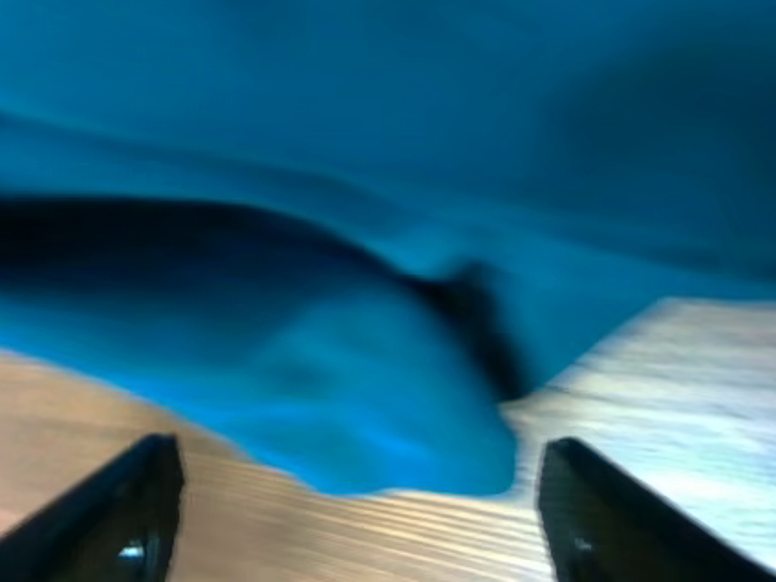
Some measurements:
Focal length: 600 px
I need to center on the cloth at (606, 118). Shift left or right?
right

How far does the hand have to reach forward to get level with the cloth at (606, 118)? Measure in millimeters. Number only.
96

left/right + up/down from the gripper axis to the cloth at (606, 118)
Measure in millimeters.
69 to the right, 36 up

